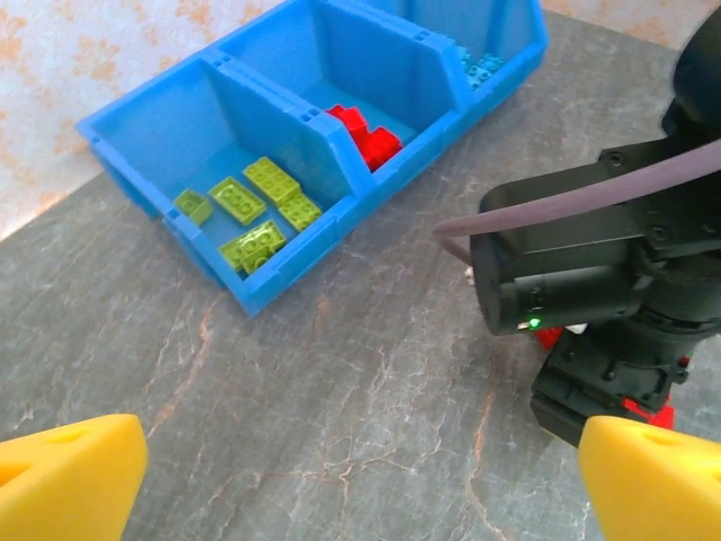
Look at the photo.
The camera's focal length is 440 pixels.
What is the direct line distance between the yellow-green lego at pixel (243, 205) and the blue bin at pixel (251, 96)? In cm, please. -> Somewhere around 11.1 centimeters.
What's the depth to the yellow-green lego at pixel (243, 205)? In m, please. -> Estimated at 0.474 meters.
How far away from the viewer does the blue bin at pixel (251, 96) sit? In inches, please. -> 16.8 inches.
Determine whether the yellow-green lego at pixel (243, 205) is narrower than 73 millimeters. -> Yes
